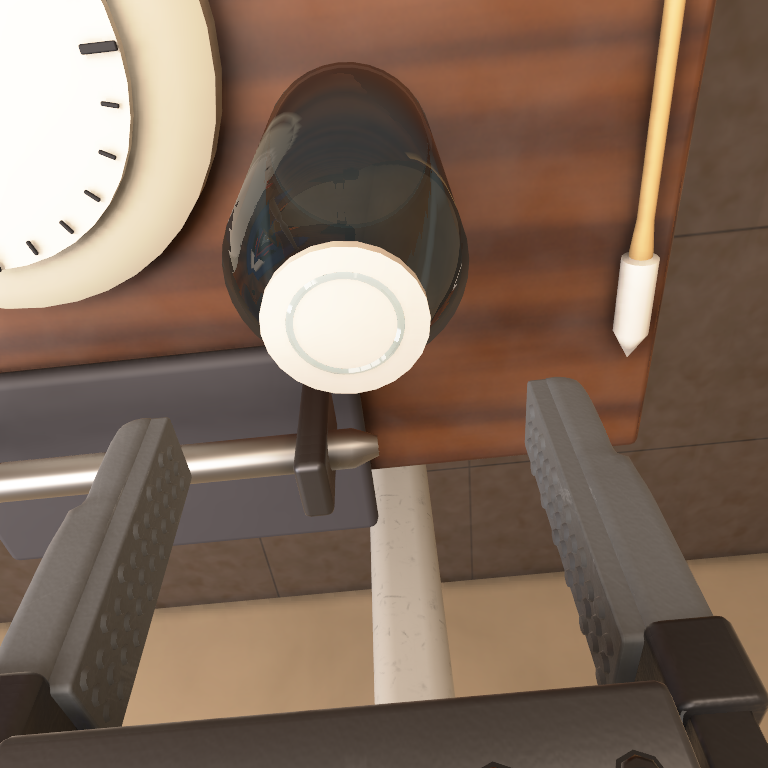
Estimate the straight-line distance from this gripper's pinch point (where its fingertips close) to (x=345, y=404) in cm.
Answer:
19.2

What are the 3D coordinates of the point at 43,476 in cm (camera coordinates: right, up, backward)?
(-13.2, -3.6, -25.1)

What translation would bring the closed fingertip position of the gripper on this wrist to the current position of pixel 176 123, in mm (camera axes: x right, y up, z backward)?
(-68, 102, -101)

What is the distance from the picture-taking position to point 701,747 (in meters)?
0.07

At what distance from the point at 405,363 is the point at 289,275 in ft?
0.12

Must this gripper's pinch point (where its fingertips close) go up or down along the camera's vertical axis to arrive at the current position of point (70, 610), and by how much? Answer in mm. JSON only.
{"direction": "down", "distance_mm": 22}

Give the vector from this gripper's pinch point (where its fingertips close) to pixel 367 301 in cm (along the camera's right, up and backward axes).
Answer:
(0.3, 2.8, -1.8)

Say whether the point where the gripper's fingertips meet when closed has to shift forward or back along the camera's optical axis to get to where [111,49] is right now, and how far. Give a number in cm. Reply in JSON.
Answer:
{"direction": "forward", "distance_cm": 7.7}

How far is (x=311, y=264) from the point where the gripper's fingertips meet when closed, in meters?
0.04

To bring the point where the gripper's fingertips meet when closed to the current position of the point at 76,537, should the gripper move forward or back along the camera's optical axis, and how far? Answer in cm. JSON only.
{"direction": "back", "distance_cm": 2.9}

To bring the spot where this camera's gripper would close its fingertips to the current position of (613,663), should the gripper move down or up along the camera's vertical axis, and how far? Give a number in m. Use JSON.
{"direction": "down", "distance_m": 0.027}

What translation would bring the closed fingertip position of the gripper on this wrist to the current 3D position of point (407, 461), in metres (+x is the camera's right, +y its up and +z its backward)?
(0.020, -0.034, -0.233)

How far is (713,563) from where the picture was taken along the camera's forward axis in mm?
1627

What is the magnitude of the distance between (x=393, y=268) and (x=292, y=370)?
1.44 inches

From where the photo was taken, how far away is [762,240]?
1122 mm

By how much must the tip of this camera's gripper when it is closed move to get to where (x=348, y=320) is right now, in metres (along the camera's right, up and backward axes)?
(-0.002, 0.024, -0.021)

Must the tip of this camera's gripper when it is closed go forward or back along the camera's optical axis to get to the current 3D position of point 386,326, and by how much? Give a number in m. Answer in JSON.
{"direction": "forward", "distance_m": 0.022}

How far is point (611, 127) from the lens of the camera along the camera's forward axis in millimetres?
258

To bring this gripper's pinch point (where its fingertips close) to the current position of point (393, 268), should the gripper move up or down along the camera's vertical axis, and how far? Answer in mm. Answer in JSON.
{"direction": "up", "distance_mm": 35}

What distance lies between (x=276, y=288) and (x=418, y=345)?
0.118 feet
